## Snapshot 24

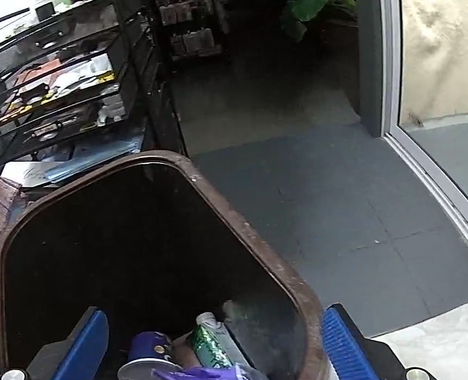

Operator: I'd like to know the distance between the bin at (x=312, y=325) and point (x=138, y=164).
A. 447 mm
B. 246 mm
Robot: B
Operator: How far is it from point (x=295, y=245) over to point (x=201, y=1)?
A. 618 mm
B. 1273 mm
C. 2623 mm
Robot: C
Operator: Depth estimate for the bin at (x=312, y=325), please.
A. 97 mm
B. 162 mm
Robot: B
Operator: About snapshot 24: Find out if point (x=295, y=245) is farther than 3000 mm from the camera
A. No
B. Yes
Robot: A
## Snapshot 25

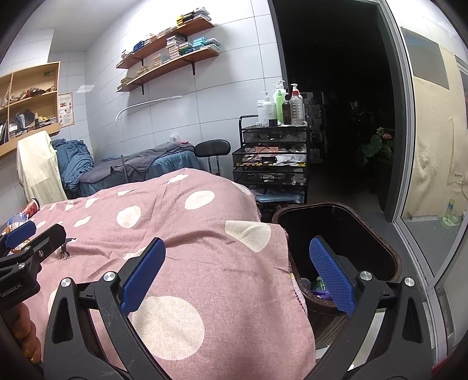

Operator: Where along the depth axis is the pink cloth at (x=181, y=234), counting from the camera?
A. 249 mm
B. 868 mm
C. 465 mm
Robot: A
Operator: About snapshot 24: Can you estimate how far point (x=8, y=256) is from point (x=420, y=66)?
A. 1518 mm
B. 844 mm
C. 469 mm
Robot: A
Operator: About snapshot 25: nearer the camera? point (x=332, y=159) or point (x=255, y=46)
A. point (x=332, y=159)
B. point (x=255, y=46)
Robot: B
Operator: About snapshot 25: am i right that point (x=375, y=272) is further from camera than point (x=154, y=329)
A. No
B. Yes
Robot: B
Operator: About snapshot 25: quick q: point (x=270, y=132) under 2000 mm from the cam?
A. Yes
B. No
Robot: A
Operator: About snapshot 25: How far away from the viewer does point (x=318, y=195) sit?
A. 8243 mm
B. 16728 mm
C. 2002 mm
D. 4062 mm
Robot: C
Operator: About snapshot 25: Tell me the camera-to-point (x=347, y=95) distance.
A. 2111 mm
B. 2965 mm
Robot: A
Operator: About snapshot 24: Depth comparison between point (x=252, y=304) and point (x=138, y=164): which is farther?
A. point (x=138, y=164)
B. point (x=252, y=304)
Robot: A
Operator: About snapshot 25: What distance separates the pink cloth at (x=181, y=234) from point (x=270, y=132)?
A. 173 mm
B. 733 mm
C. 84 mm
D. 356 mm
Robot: B
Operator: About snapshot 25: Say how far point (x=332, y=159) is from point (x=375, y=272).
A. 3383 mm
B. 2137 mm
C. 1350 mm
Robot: A
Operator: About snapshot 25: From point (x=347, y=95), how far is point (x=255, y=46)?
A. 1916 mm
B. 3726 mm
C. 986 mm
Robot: A
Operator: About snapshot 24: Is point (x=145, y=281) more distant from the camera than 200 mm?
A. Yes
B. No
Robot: A
